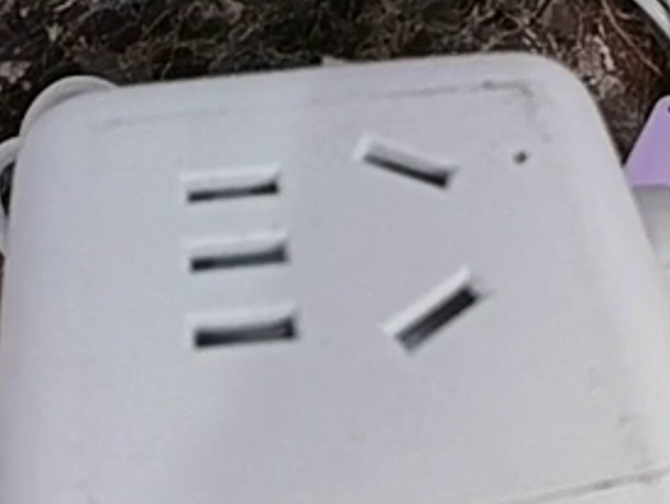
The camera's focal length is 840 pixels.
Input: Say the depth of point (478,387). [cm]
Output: 5.8 cm
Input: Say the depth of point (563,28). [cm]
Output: 31.6 cm
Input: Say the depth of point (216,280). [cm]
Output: 6.2 cm
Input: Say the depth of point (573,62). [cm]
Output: 31.4 cm
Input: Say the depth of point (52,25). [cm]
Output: 27.3 cm
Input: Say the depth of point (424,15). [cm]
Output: 30.4 cm
